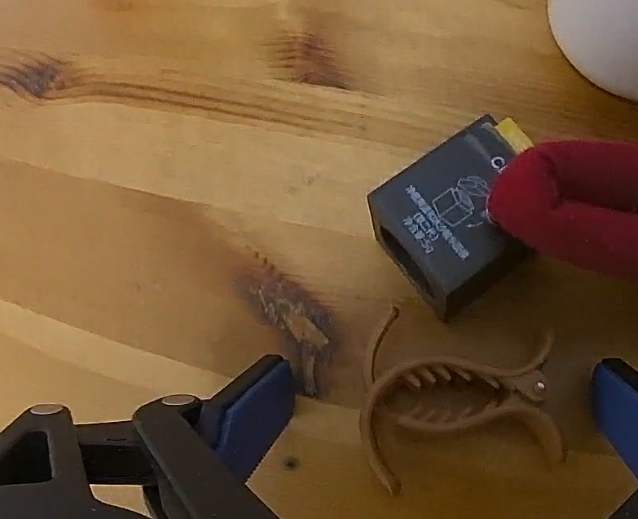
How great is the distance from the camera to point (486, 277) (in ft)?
0.480

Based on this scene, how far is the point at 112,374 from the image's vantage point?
0.560 ft

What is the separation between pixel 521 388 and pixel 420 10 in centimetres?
12.7

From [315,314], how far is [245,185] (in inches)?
1.82

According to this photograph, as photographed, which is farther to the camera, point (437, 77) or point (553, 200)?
point (437, 77)

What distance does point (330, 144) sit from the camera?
183mm

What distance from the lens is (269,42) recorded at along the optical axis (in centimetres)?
20.0

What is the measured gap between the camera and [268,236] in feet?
0.580

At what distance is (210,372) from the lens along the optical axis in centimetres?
16.8

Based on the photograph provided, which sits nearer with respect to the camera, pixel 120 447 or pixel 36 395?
pixel 120 447

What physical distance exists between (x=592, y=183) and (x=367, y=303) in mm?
68

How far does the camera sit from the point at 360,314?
16.4cm

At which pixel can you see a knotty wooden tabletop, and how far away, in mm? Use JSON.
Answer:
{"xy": [138, 146], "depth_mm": 195}

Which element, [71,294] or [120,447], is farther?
[71,294]

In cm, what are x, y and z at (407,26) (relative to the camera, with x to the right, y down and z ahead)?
(2.7, -7.7, 19.1)

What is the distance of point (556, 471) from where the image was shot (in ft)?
0.467

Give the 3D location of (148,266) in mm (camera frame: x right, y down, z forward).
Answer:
(-52, 2, 181)

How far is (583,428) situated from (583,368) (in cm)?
1.6
